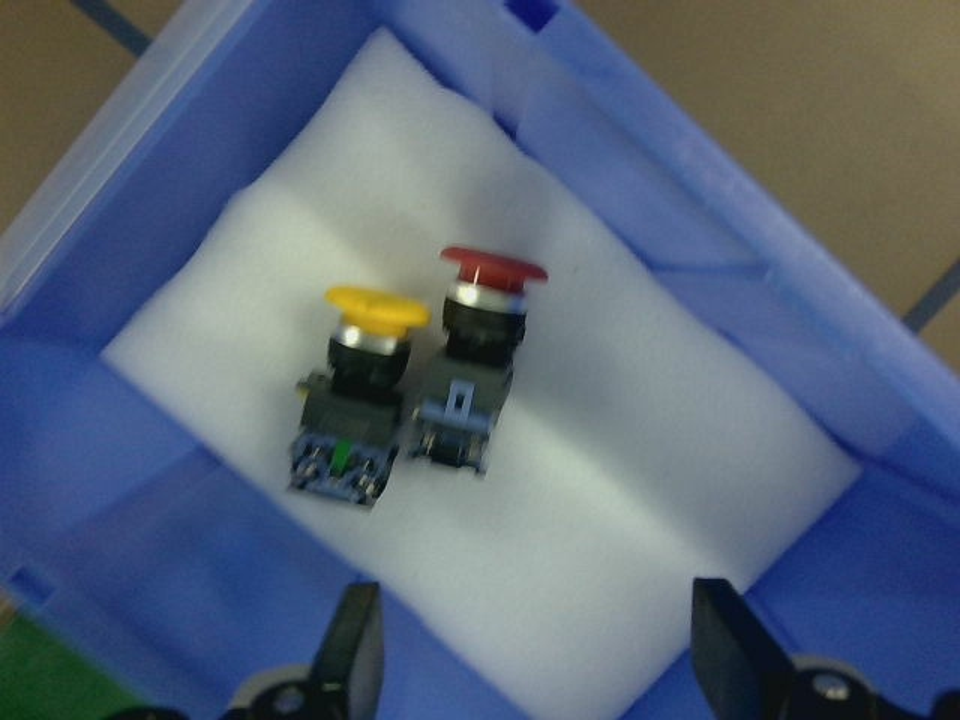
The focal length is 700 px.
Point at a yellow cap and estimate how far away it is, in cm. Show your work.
Pixel: (381, 314)
Edge pixels: (331, 304), (427, 322)
Size in the image = sqrt((427 - 331)**2 + (322 - 304)**2) = 98 px
Real size ~ 3.3 cm
Depth = focal length * real size / size in the image = 700 * 3.3 / 98 = 23.6 cm
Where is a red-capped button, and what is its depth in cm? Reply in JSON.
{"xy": [495, 270], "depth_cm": 24.0}
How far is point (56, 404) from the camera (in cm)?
23.3
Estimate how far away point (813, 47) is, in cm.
28.0
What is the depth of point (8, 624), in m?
0.250
